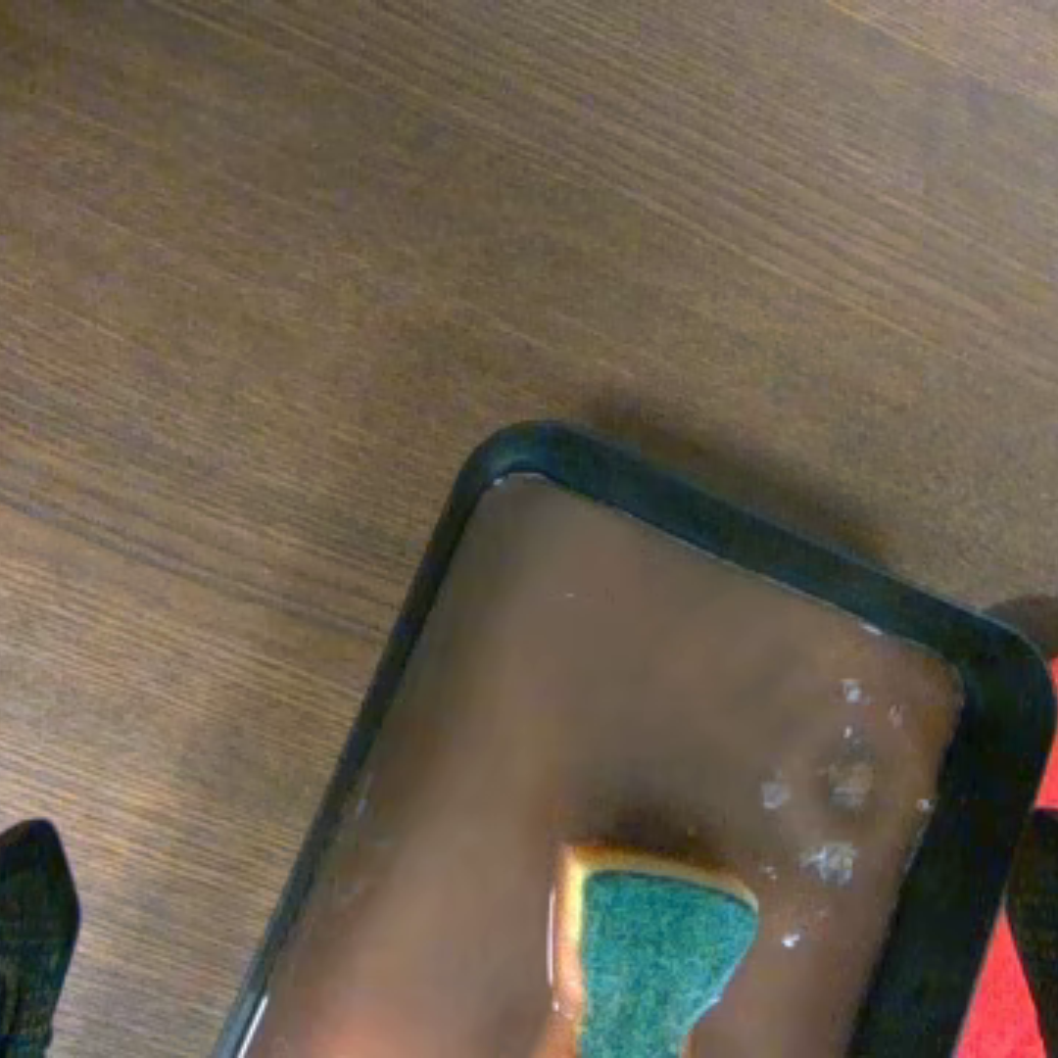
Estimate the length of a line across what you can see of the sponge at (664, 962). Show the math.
Real size ≈ 5.0 cm
Opposite edges: (554, 949), (732, 970)
Apparent size = √((732 − 554)² + (970 − 949)²) = 179 px
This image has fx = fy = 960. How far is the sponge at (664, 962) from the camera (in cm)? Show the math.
Depth = focal length × real size ÷ apparent size = 960 × 5.0 ÷ 179 = 26.8 cm
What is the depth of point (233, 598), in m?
0.279
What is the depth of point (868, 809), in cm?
30.3
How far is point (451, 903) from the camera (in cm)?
27.7
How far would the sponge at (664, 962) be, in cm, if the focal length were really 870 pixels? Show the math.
Depth = focal length × real size ÷ apparent size = 870 × 5.0 ÷ 179 = 24.3 cm
